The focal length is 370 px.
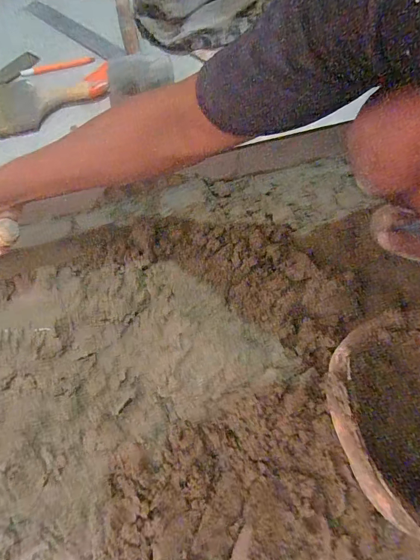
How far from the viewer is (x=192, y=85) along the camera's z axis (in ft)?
1.15

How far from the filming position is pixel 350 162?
0.67m

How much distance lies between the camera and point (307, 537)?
1.530ft

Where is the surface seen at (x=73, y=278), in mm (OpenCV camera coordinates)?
(-214, -4, 567)

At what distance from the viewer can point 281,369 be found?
0.52 m

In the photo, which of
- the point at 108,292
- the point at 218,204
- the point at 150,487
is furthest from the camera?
the point at 218,204

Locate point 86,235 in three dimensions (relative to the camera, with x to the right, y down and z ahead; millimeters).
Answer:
(-201, -75, 587)

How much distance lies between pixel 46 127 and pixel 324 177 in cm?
49.6

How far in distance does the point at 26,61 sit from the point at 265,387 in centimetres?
69.4

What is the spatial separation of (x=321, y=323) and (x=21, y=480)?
450 mm

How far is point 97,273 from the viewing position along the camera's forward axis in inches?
22.47

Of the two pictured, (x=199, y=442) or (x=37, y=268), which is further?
(x=37, y=268)

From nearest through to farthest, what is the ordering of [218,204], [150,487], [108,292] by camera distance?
1. [150,487]
2. [108,292]
3. [218,204]

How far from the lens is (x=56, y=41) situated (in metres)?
0.65

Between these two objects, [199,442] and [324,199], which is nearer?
[199,442]

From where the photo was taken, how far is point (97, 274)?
571mm

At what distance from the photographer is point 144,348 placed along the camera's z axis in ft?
1.71

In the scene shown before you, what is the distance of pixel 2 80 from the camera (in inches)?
23.73

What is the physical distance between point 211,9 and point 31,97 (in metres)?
0.35

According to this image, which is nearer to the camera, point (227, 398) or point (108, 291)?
point (227, 398)

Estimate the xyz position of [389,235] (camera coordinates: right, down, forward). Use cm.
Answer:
(28.9, -7.4, 60.0)

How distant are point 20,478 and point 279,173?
0.61 metres

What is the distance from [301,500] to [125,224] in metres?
0.46
